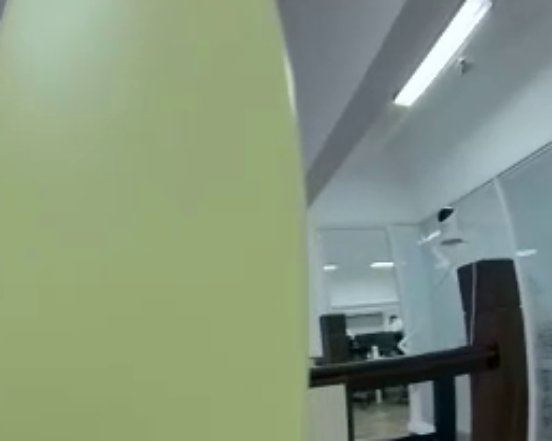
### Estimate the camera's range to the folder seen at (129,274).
0.05 m.

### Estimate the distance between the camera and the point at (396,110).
3.47 m.

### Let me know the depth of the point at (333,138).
2.04 m.

